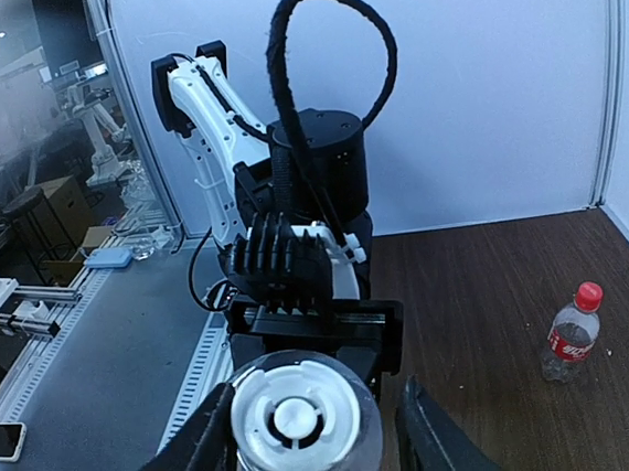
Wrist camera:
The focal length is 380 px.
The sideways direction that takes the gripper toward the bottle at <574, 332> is right.
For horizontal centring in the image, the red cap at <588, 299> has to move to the left.
